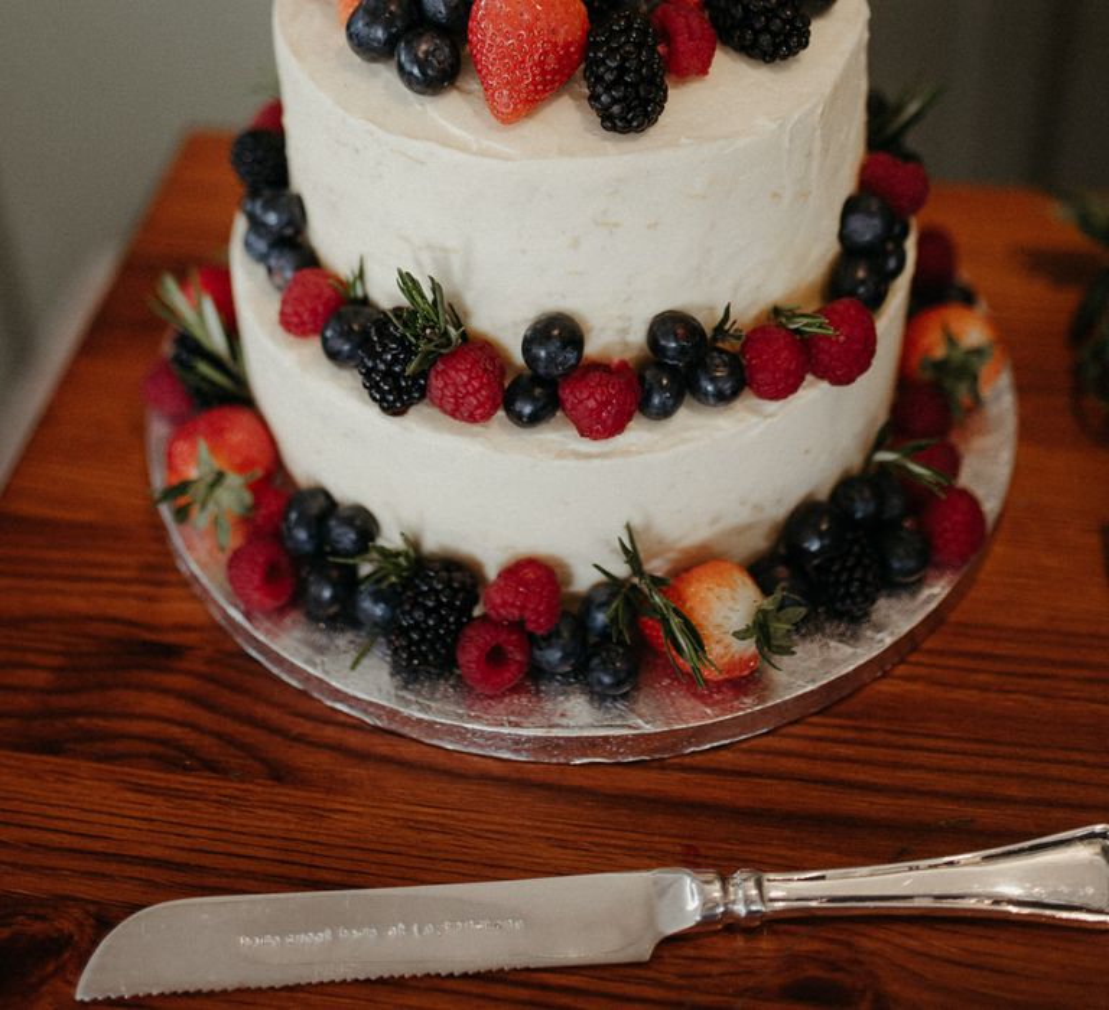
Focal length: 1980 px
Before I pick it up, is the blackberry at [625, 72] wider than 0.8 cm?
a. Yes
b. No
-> a
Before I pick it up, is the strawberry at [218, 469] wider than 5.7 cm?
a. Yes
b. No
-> b
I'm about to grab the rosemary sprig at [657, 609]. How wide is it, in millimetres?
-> 17 mm
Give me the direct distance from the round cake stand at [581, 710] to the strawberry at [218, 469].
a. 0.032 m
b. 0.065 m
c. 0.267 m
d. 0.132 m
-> d
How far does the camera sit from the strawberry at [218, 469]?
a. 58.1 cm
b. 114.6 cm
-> a
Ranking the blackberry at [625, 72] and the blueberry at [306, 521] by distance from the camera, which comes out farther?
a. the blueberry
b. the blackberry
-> a
